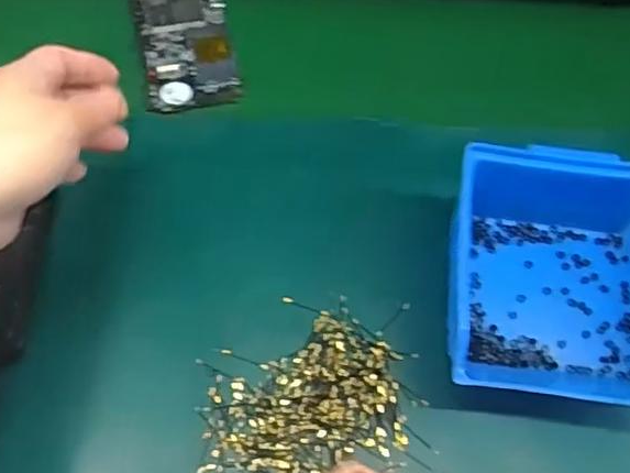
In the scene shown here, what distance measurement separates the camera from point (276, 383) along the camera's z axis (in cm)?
36.9

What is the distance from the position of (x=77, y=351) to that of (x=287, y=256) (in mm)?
133

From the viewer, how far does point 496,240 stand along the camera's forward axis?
417 millimetres

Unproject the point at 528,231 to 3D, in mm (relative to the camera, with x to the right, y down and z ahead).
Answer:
(133, -3, 421)

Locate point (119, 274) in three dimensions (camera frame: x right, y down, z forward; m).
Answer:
(-0.117, 0.023, 0.403)

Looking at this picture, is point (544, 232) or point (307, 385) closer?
point (307, 385)

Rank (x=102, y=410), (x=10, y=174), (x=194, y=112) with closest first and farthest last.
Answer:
1. (x=10, y=174)
2. (x=102, y=410)
3. (x=194, y=112)

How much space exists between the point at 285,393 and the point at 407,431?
0.227 ft

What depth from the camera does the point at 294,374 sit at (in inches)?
14.61

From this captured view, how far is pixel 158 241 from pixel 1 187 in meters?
0.16

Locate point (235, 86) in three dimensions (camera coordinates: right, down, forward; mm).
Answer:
(-56, -107, 486)

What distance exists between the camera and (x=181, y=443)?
0.35 m

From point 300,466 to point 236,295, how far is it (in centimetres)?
10.6

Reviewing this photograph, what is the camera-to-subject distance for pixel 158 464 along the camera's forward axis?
349 mm

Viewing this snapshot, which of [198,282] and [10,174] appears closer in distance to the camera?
[10,174]

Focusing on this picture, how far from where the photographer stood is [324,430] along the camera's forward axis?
13.97 inches

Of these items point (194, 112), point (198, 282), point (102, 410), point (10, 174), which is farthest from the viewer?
point (194, 112)

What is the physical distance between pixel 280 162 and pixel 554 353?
0.675 feet

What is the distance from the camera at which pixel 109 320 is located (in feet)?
1.27

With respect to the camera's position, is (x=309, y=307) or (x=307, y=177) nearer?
(x=309, y=307)

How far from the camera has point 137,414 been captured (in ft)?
1.19

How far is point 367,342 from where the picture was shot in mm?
381

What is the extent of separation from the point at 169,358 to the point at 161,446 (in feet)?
0.16
